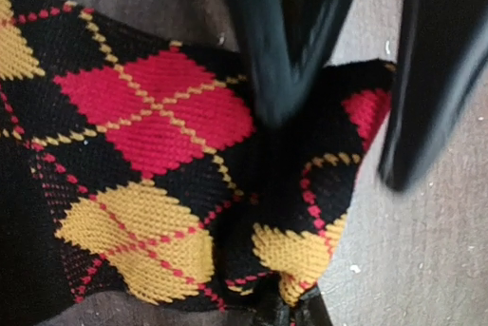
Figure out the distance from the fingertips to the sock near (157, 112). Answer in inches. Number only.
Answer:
2.7
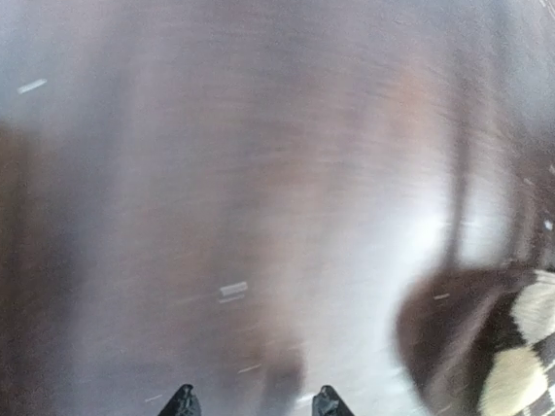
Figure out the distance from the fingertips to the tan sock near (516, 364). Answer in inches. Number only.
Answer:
4.2
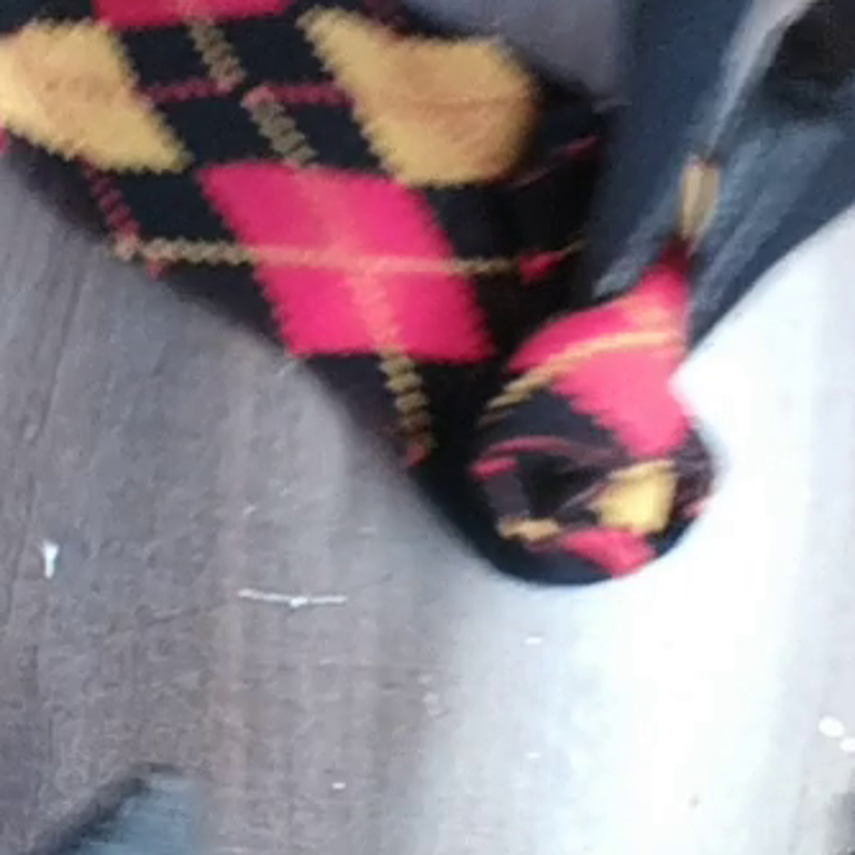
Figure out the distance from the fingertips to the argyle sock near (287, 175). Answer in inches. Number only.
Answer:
4.5
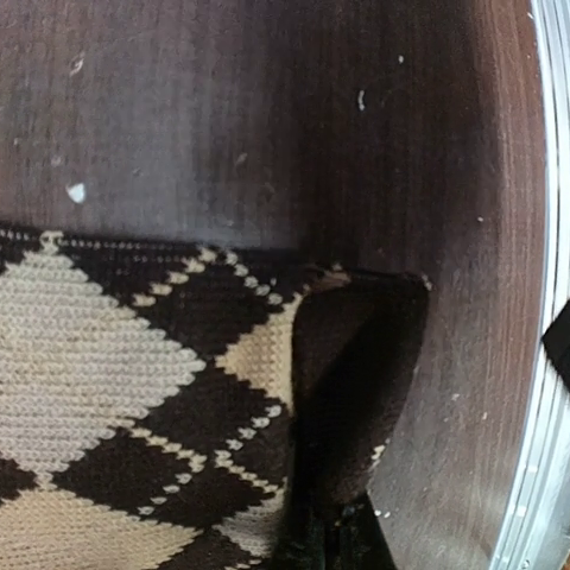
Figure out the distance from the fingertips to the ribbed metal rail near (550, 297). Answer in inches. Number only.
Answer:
6.6
